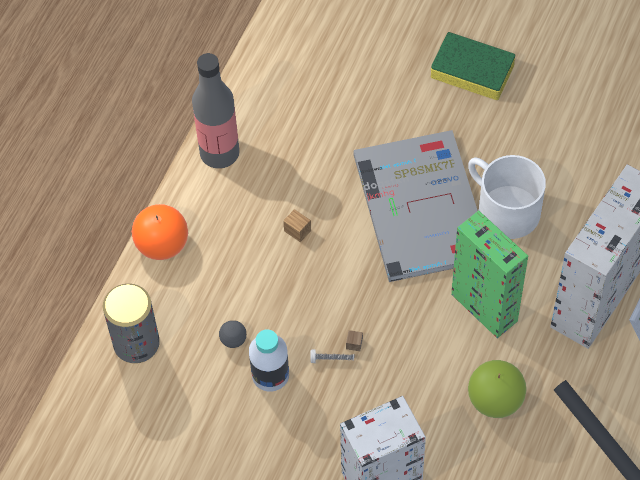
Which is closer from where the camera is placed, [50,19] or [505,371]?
[505,371]

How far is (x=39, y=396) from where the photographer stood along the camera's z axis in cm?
332.0

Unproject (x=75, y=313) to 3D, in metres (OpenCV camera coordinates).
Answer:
(-0.467, 0.140, 3.405)

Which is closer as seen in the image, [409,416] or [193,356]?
[409,416]

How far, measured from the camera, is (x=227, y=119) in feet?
8.40

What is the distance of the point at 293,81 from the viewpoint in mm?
2735

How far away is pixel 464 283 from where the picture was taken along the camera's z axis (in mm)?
2480

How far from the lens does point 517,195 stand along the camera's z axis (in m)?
2.62

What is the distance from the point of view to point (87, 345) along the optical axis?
251.8 cm

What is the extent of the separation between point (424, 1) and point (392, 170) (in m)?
0.33

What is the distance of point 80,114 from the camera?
11.915 ft

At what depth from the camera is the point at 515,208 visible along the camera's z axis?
2516mm

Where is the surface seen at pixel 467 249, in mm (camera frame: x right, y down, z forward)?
(199, 13, 2397)

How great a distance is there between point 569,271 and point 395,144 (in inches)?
16.21

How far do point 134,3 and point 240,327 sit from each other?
4.765ft

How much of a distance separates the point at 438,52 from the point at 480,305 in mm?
447

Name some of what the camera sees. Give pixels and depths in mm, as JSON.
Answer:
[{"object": "block", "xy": [297, 225], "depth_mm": 2572}, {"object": "box", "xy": [600, 262], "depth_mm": 2320}]

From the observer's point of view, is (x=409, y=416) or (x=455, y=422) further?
(x=455, y=422)
